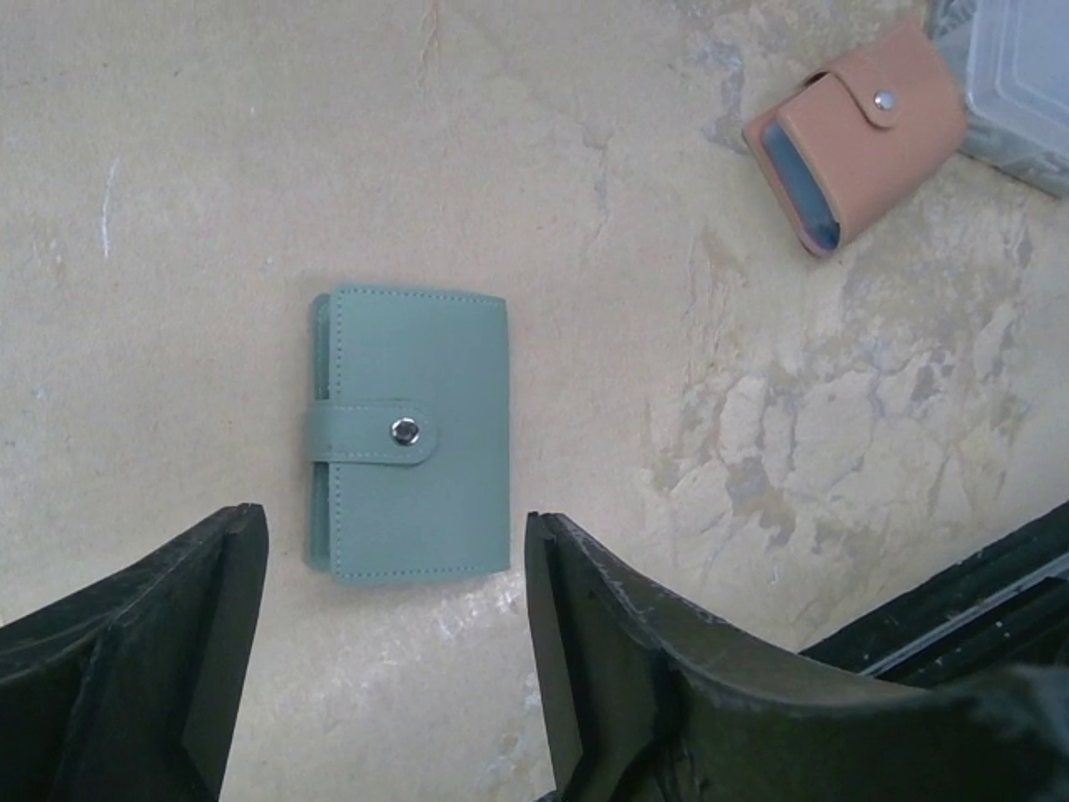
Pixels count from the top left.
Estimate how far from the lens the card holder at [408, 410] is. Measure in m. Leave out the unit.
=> 0.253
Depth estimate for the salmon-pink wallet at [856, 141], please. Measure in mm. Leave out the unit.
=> 331
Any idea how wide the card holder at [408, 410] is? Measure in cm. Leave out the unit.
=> 7.5
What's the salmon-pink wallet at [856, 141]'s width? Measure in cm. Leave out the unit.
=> 10.4
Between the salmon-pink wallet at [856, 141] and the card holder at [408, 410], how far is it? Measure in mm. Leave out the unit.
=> 252
